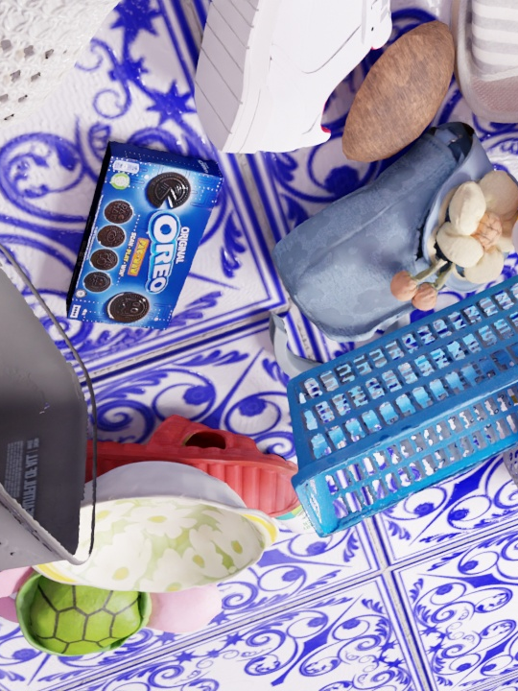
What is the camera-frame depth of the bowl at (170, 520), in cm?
77.4
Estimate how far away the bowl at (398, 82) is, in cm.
61.1
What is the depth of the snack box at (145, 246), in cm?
65.9
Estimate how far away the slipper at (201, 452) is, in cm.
82.4
